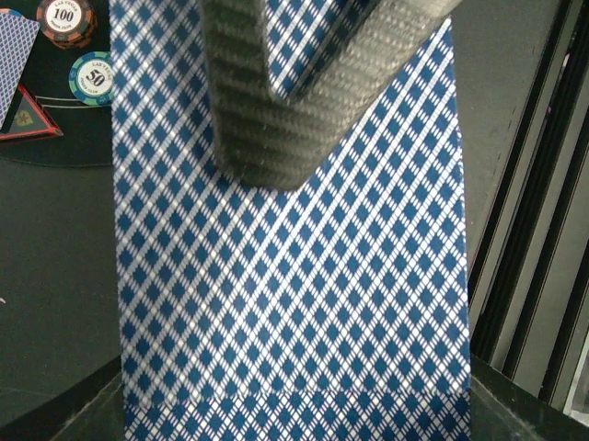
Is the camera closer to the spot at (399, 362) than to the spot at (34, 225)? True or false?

True

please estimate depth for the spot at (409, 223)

~6.7 cm

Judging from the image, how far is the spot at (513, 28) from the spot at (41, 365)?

~43.1 cm

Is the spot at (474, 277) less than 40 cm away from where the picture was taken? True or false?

True

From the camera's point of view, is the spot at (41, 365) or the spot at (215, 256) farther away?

The spot at (41, 365)

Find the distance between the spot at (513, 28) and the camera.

~27.0 cm

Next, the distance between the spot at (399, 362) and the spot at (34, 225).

~29.4 cm

